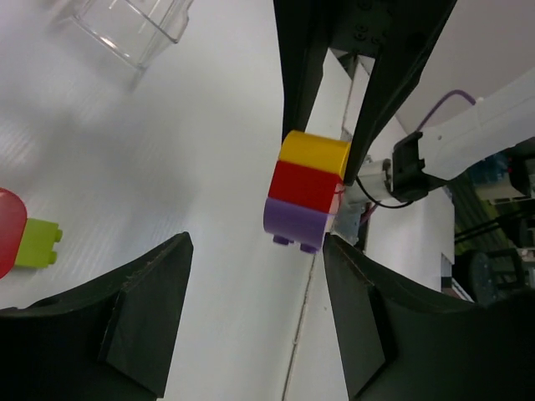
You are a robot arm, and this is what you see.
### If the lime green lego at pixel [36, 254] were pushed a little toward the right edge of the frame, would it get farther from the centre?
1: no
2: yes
1

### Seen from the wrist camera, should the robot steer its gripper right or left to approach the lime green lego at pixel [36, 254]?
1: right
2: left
2

